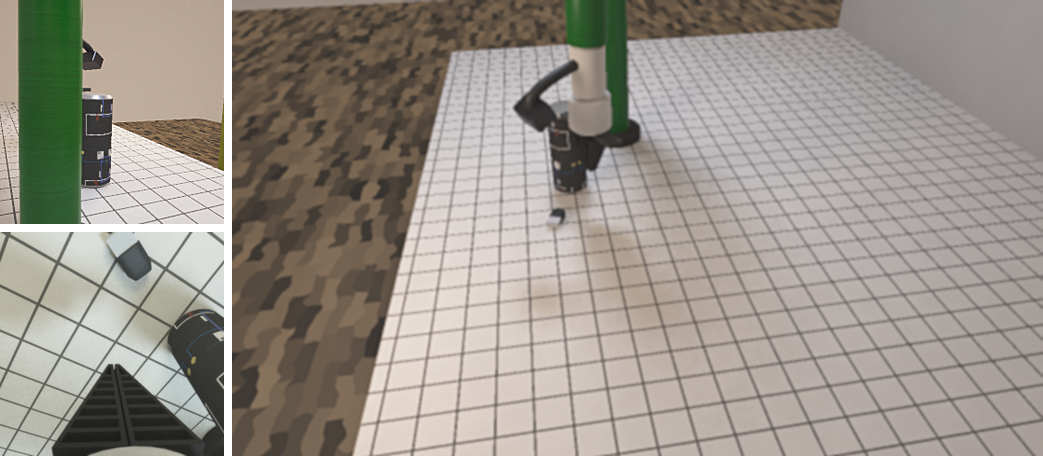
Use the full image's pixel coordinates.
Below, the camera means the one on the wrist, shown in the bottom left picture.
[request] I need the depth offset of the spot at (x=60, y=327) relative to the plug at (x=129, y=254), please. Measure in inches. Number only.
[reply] 1.5
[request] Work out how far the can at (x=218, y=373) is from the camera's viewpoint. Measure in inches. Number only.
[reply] 5.3
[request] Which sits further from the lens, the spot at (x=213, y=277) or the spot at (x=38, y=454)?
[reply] spot at (x=38, y=454)
